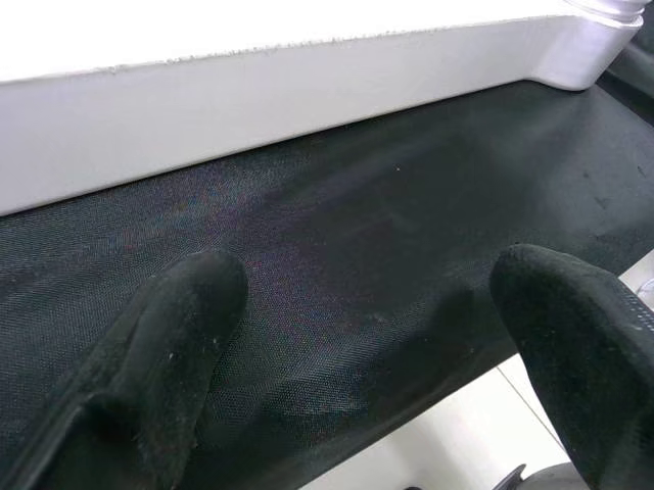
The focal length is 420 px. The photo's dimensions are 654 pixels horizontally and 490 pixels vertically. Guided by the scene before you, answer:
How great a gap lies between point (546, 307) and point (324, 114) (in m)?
0.09

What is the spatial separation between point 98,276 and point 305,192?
0.07 meters

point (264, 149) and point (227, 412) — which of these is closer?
point (227, 412)

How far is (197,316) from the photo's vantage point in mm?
74

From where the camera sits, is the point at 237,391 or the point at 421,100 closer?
the point at 237,391

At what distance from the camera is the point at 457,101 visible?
7.39 inches

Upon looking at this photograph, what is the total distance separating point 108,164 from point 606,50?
0.23 meters

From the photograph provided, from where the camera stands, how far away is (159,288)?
7.3cm

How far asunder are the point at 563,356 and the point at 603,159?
0.542ft

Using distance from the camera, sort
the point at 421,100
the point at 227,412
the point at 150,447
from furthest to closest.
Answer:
the point at 421,100 > the point at 227,412 > the point at 150,447

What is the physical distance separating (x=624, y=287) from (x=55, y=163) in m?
0.12

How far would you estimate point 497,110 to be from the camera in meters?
0.19

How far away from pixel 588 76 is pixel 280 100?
0.18 m

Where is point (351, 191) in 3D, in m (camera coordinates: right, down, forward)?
(0.007, -0.018, 0.141)

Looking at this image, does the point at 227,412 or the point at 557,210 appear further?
the point at 557,210

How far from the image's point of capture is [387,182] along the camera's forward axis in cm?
14.9

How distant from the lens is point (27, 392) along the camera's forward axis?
0.08m

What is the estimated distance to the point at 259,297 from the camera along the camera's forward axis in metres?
0.11

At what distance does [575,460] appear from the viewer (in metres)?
0.07

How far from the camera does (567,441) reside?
7.1 centimetres

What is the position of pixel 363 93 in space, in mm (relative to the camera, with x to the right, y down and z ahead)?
(11, -53, 143)

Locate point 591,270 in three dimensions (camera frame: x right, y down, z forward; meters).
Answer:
(0.048, 0.005, 0.075)

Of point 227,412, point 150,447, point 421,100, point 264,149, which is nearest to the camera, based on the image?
point 150,447
